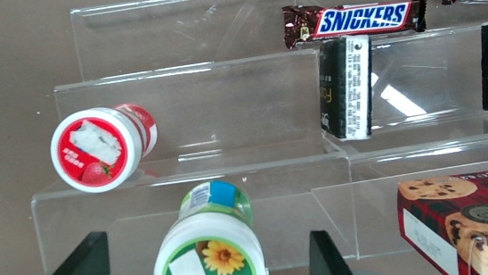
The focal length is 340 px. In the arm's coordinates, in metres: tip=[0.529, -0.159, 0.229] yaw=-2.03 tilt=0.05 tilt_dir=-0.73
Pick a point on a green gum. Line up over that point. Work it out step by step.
Green gum: at (210, 268)
Spot straight below the gripper: (211, 224)
Error right in the image ≈ -0.001 m
Error up in the image ≈ -0.019 m
Image right, in the arm's axes = (cos(yaw), sin(yaw)) = (cos(-2.03), sin(-2.03)) = (-0.443, -0.896)
Image up, in the arm's axes = (-sin(yaw), cos(yaw)) = (0.896, -0.443)
Move = error right * image right + error up * image up = -0.001 * (-0.443, -0.896) + (-0.019) * (0.896, -0.443) = (-0.017, 0.009) m
Goal = tip + move = (0.529, -0.159) + (-0.017, 0.009) = (0.512, -0.150) m
Distance to move = sqrt((-0.017)^2 + 0.009^2) = 0.019 m
Lined up before moving (within 0.02 m)? 0.019 < 0.02, so yes
